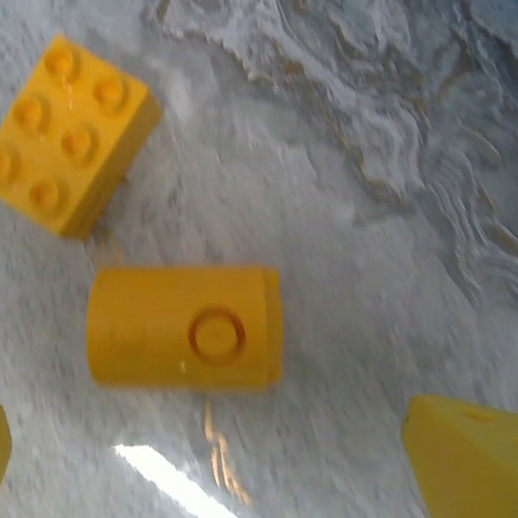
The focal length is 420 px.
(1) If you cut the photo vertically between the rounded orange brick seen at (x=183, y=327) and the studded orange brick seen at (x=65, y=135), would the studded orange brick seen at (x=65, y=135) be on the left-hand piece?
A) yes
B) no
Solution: A) yes
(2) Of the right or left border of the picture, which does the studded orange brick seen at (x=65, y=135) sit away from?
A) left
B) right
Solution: B) right
